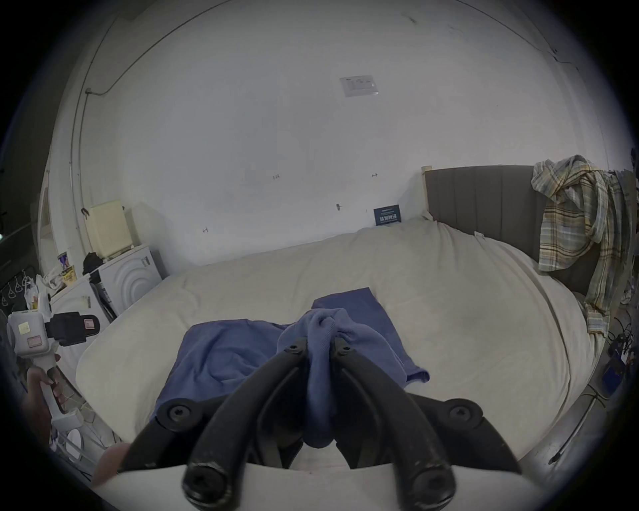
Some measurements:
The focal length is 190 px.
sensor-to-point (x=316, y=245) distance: 1060 mm
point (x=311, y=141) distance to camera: 1037 mm
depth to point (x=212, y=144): 1038 mm
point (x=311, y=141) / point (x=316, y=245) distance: 652 mm
